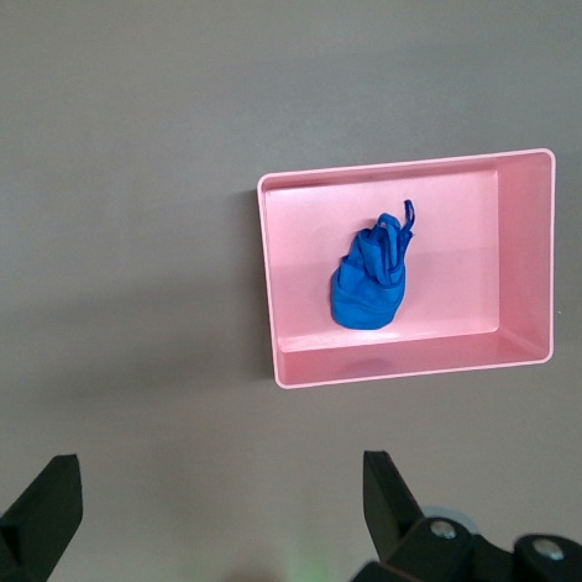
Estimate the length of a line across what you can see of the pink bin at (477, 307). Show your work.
True size ≈ 33.3 cm
Edges: (267, 282), (552, 256)
Size in the image = √((552 − 267)² + (282 − 256)²) = 286 px
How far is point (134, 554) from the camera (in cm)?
69.3
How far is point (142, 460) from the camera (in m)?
0.668
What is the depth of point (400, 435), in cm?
66.7
